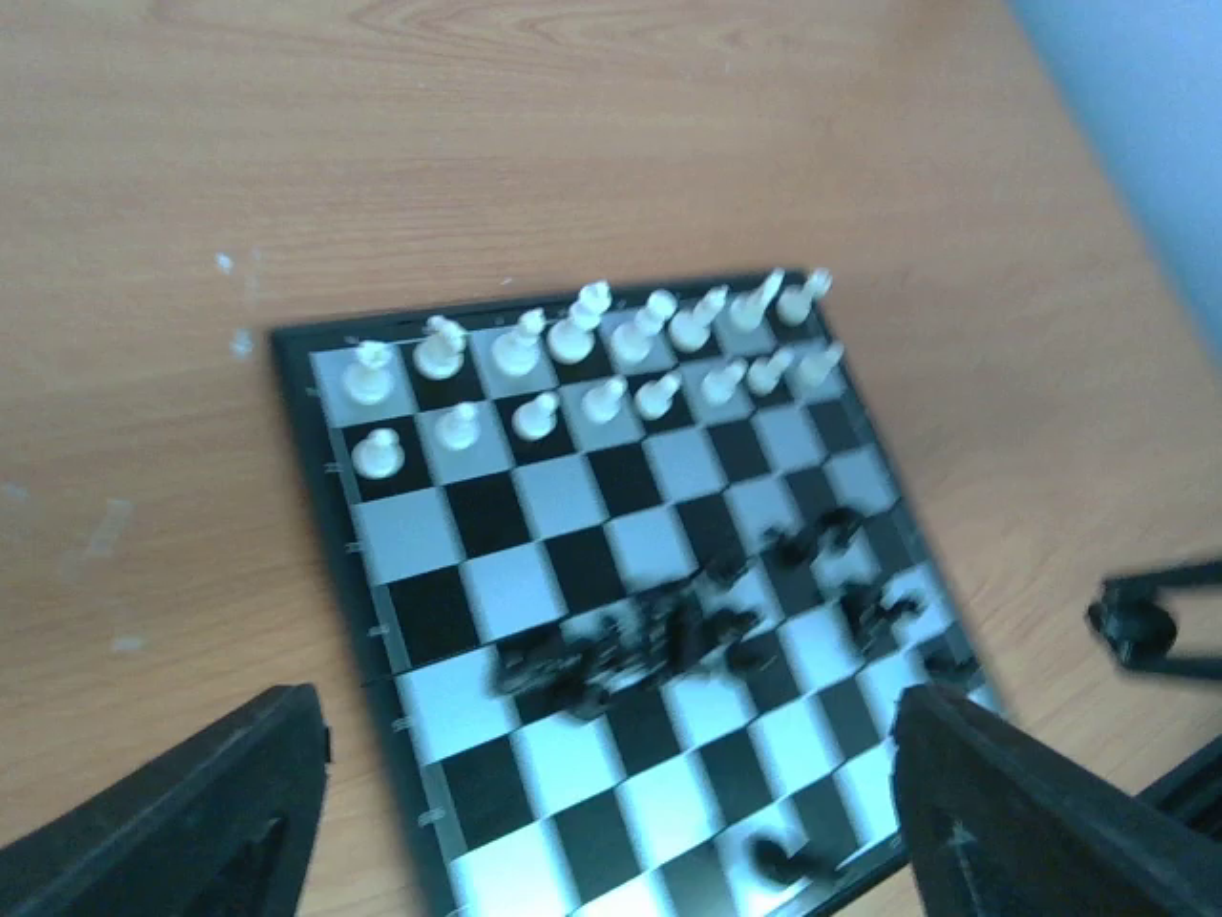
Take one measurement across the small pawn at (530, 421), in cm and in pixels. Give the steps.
Physical size ≈ 2.0 cm
Endpoints: (514, 431), (556, 407)
Apparent size = √((556 - 514)² + (431 - 407)²) = 48 px
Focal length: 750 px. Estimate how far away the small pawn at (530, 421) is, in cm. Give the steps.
Distance = focal length × physical size / apparent size = 750 × 2.0 / 48 = 31.2 cm
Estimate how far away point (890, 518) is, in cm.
37.3
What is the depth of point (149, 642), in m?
0.250
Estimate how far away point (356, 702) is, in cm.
26.7
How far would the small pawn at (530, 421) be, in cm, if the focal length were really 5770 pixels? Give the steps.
Distance = focal length × physical size / apparent size = 5770 × 2.0 / 48 = 240.4 cm
